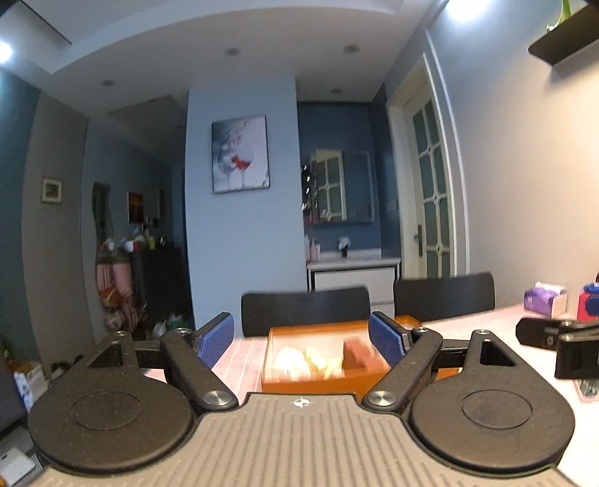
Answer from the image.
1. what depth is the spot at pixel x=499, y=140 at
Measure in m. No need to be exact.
Approximately 0.92 m.
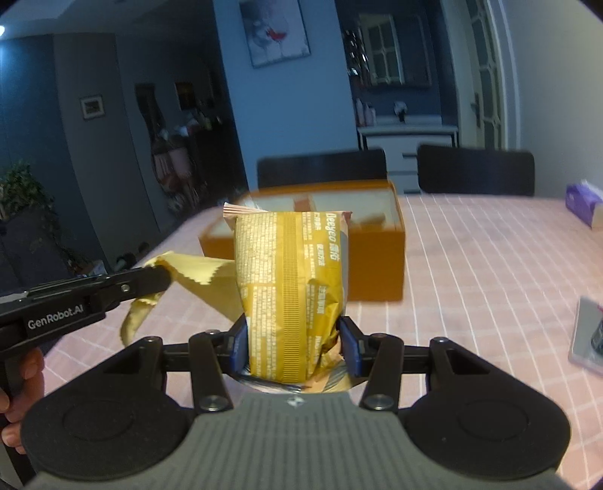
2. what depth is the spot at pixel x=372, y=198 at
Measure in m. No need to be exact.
Approximately 0.53 m.
